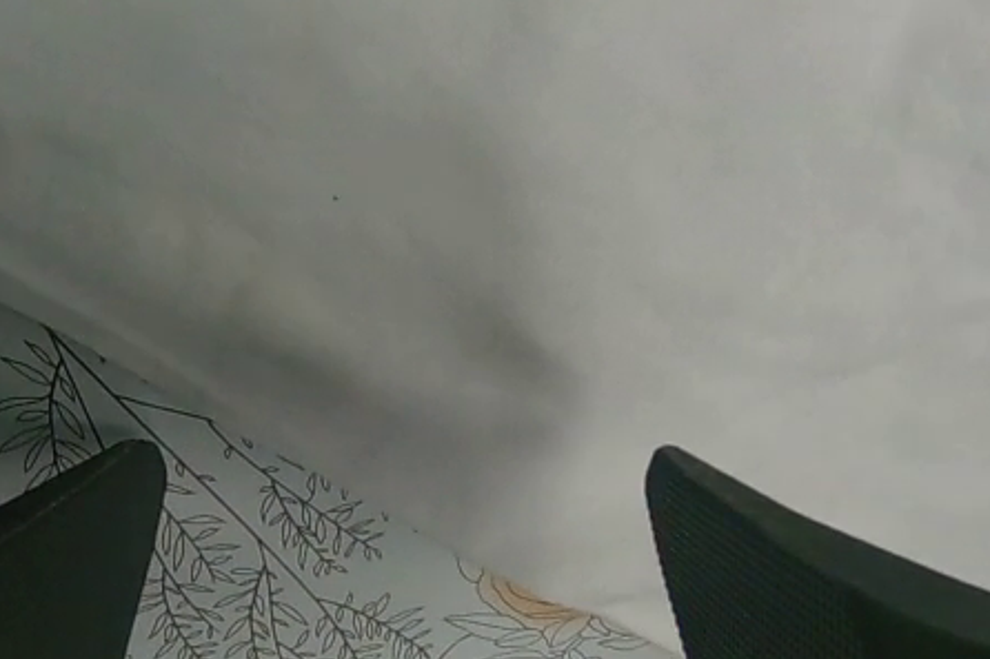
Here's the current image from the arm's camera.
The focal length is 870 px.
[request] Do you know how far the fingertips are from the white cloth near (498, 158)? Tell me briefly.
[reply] Around 5 cm to the white cloth near (498, 158).
